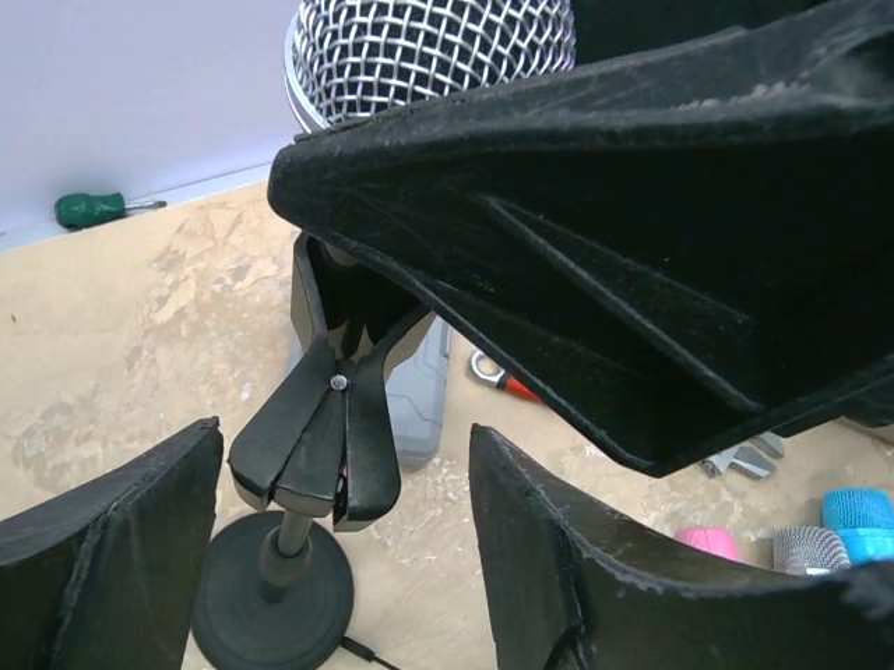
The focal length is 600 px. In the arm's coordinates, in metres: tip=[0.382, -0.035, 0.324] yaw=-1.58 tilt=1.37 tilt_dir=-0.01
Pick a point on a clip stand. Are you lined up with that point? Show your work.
Clip stand: at (313, 457)
Spot straight below the gripper: (345, 438)
Gap right in the picture ~ -0.007 m
Gap up in the picture ~ -0.007 m
Picture right, in the arm's axes = (cos(yaw), sin(yaw)) = (cos(-1.58), sin(-1.58)) = (-0.009, -1.000)
Picture up, in the arm's axes = (-sin(yaw), cos(yaw)) = (1.000, -0.009)
Move = gap right * picture right + gap up * picture up = -0.007 * (-0.009, -1.000) + (-0.007) * (1.000, -0.009) = (-0.007, 0.007) m
Target = tip + move = (0.382, -0.035) + (-0.007, 0.007) = (0.375, -0.028) m
Length of the move = sqrt((-0.007)**2 + 0.007**2) = 0.010 m
Lined up (within 0.02 m)? 0.010 < 0.02, so yes
